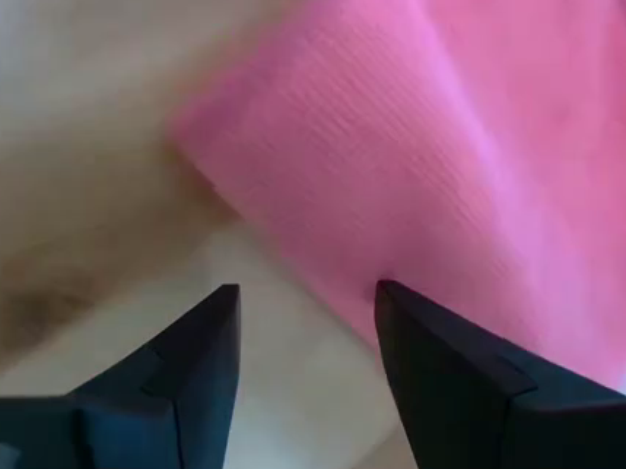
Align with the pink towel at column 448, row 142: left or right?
Right, as far as I can tell.
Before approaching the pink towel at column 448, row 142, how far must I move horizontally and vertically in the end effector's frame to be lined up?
Go 39mm right and 32mm up.
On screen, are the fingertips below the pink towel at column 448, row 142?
Yes.
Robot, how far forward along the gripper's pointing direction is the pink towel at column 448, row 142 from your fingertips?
Looks like 29mm.
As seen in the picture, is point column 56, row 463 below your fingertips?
Yes.
